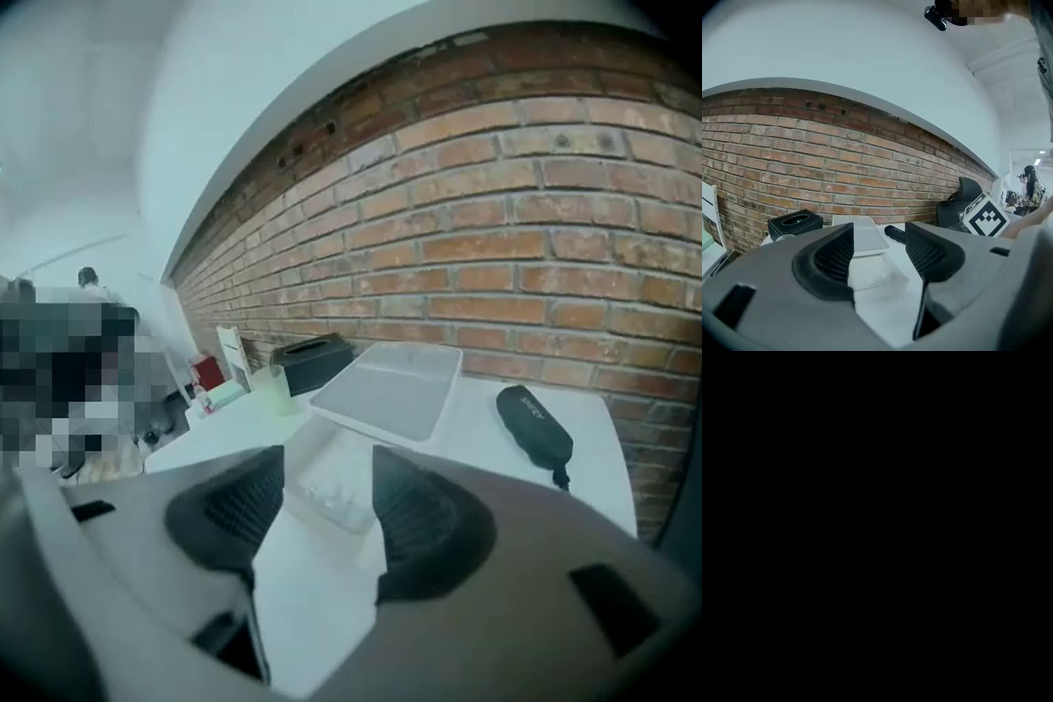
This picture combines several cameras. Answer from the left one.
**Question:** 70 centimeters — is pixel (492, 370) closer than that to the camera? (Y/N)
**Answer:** Y.

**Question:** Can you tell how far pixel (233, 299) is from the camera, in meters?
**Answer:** Roughly 0.959 meters.

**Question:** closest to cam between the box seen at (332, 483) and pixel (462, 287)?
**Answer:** The box seen at (332, 483).

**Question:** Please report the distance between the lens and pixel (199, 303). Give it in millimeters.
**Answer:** Somewhere near 1379 millimeters.

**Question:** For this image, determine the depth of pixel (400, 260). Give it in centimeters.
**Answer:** 42.5 centimeters, roughly.

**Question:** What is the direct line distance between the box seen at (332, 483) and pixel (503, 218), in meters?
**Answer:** roughly 0.503 meters

